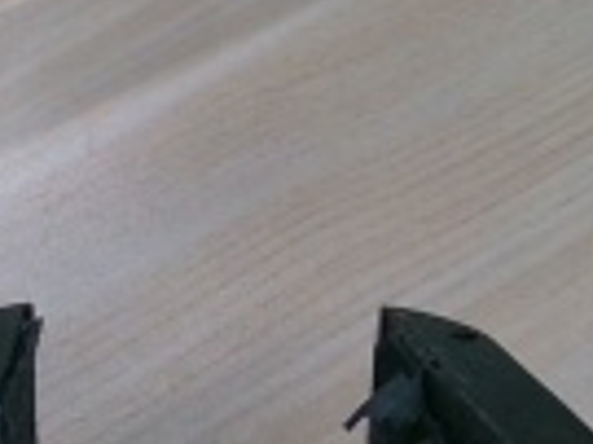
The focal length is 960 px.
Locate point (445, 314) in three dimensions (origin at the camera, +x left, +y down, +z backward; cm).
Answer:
(-2.3, 1.5, -16.0)

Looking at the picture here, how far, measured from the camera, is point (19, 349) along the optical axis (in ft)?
0.314

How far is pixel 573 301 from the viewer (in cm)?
16.6

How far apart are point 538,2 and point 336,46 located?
41mm

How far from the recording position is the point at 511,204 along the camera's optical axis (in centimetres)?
17.2

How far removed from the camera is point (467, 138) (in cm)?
17.6

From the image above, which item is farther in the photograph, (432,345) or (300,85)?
(300,85)

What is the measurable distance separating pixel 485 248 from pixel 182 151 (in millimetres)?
53

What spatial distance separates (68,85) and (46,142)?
0.012m

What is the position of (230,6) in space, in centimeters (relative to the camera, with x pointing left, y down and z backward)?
(1.3, -3.8, -17.8)

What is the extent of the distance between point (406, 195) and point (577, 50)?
0.154 feet

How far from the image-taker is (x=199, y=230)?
0.156 metres

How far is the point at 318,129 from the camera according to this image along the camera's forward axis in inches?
6.70

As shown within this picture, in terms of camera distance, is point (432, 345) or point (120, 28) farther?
point (120, 28)

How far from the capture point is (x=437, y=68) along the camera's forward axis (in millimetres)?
181

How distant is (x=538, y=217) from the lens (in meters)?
0.172

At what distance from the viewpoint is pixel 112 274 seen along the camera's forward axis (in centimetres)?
14.9

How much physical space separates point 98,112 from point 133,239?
24 millimetres

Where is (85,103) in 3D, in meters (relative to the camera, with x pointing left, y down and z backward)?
(0.036, -0.020, -0.162)

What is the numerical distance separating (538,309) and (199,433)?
2.36 inches
